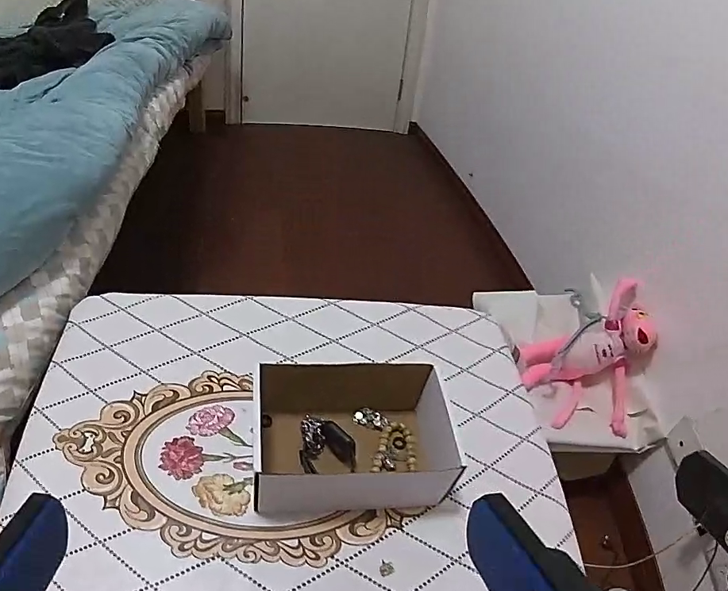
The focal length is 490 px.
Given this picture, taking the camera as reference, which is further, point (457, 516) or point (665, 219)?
point (665, 219)

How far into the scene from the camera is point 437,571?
1.234 feet

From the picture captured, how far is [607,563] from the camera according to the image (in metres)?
0.83

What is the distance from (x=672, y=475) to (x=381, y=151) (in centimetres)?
184.5

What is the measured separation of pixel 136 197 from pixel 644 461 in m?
1.74

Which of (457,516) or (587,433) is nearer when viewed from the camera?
(457,516)

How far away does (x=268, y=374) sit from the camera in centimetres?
44.4

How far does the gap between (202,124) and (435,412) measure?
6.830 feet

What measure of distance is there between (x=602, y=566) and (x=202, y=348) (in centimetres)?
91.0

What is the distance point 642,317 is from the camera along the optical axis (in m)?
0.88

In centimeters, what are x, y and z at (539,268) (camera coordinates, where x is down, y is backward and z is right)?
(-8.8, -137.0, 51.8)

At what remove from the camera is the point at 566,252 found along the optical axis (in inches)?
48.66

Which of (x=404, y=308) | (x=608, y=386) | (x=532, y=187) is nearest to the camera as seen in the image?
(x=404, y=308)

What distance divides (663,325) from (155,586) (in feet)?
3.23

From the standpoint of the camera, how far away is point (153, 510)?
36.7 centimetres

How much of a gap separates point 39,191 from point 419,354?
0.54 metres

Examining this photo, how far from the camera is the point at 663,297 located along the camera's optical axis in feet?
2.88

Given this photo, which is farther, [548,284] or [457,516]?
[548,284]

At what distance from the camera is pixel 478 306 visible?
109.0 centimetres

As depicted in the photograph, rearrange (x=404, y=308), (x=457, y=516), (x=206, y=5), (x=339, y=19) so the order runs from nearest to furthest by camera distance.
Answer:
1. (x=457, y=516)
2. (x=404, y=308)
3. (x=206, y=5)
4. (x=339, y=19)

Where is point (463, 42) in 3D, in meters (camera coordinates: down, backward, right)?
(-1.030, -1.778, 0.446)

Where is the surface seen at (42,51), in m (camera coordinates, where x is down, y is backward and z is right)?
(-0.800, -1.121, -0.924)

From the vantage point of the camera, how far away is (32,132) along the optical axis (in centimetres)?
59.2
